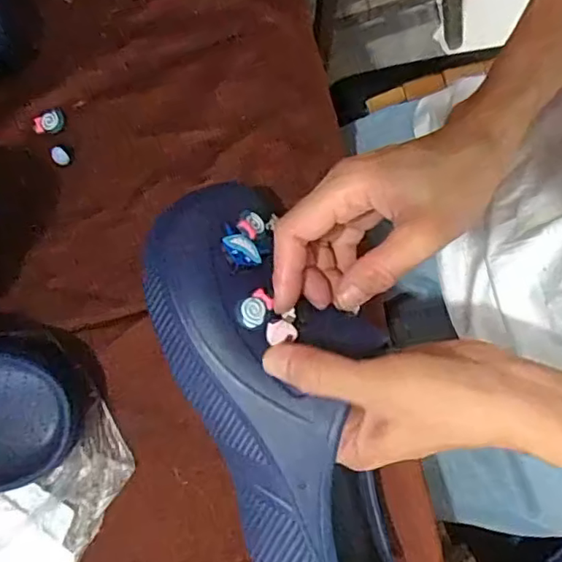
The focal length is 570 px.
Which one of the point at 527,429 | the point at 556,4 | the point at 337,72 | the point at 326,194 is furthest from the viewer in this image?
the point at 337,72

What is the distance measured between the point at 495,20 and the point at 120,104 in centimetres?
100.8

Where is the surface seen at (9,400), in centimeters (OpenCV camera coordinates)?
(-17.7, 7.8, 37.0)

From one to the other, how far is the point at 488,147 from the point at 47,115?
13.08 inches

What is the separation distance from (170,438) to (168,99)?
0.255m

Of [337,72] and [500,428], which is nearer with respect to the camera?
[500,428]

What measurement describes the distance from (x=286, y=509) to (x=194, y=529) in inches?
4.80

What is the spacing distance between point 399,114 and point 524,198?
0.191 metres

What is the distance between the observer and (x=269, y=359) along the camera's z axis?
278mm

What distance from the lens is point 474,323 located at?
1.442 ft

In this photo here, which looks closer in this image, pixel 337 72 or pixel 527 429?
pixel 527 429

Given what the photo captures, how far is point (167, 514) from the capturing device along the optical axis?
15.12 inches

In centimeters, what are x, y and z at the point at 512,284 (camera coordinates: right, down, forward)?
(16.3, 0.2, 40.9)

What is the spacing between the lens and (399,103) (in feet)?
1.940

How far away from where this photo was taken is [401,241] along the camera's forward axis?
28.7cm

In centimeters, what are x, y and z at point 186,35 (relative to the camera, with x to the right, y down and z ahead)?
(-7.6, -19.8, 44.8)

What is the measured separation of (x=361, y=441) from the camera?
0.280m

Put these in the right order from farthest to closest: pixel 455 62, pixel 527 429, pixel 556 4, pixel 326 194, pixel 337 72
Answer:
pixel 337 72
pixel 455 62
pixel 556 4
pixel 326 194
pixel 527 429

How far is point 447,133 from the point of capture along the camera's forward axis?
29.2 cm

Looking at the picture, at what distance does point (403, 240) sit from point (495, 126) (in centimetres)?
7.2

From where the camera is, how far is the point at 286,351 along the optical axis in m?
0.277

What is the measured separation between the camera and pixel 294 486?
286 mm

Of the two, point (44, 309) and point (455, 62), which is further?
point (455, 62)
